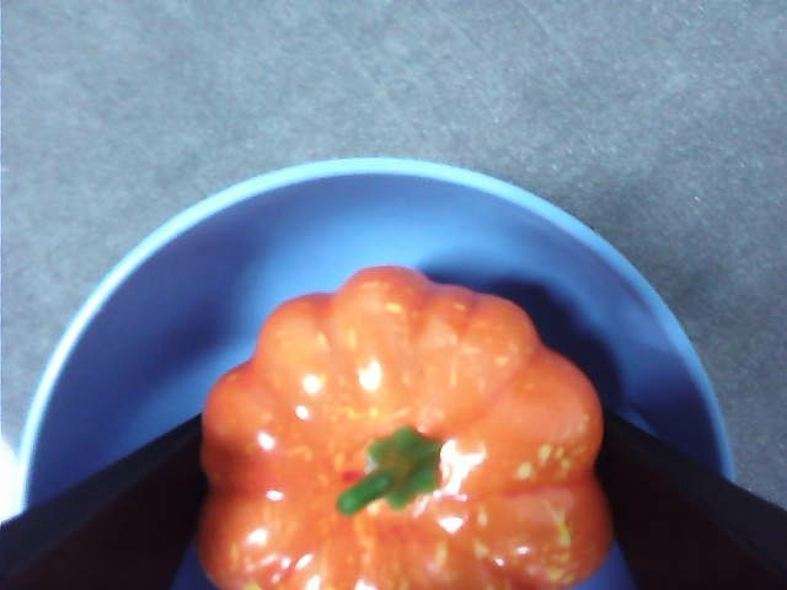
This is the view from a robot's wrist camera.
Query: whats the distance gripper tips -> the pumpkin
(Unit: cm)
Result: 3.3
